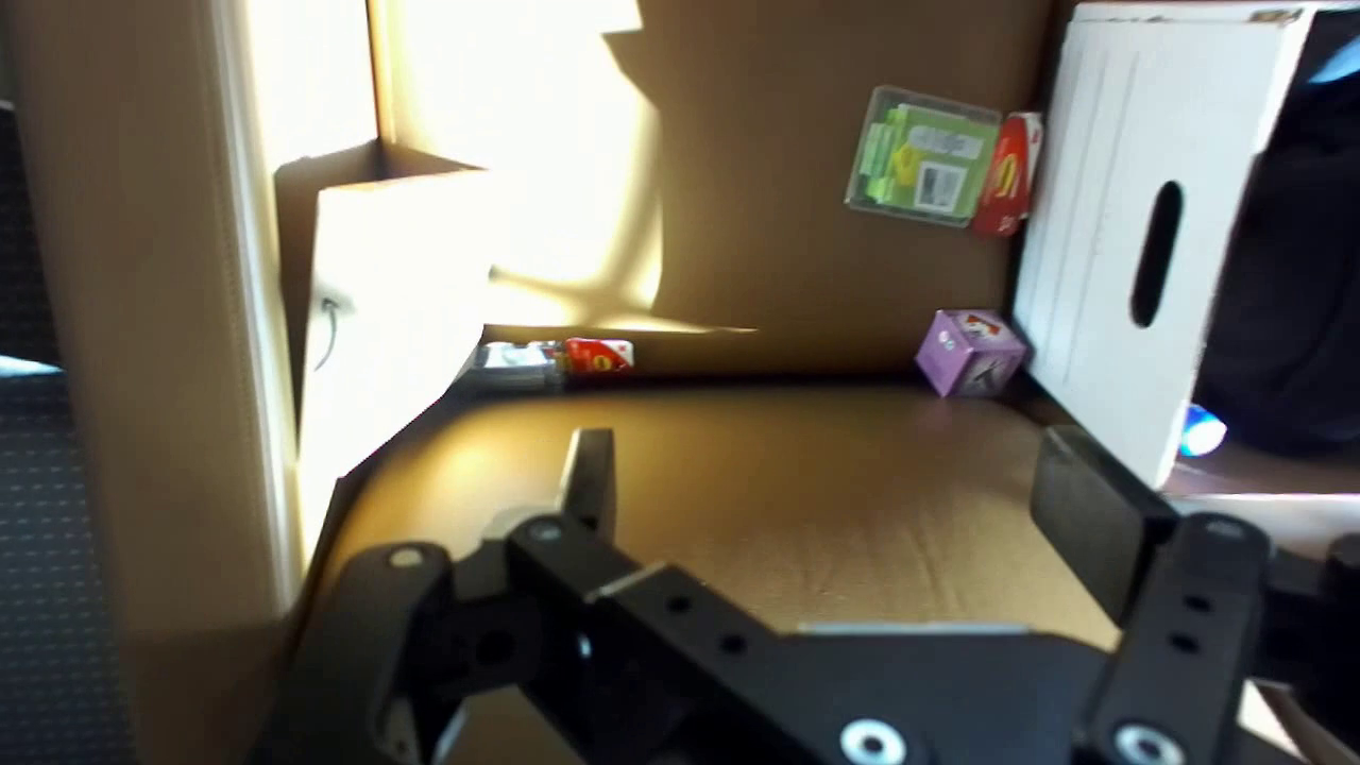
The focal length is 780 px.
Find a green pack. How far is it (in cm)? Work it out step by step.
Pixel: (921, 158)
Endpoints: (909, 218), (939, 97)
Span in the image = sqrt((939 - 909)^2 + (218 - 97)^2) = 125 px
Real span: about 10.0 cm
Depth = focal length * real span / span in the image = 780 * 10.0 / 125 = 62.4 cm
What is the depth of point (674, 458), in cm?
60.3
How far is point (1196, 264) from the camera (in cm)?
50.2
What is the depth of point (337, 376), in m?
0.503
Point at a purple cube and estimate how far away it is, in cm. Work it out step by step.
Pixel: (969, 355)
Endpoints: (918, 353), (1025, 353)
Span in the image = 1025 - 918 = 107 px
Real span: about 9.5 cm
Depth = focal length * real span / span in the image = 780 * 9.5 / 107 = 69.3 cm
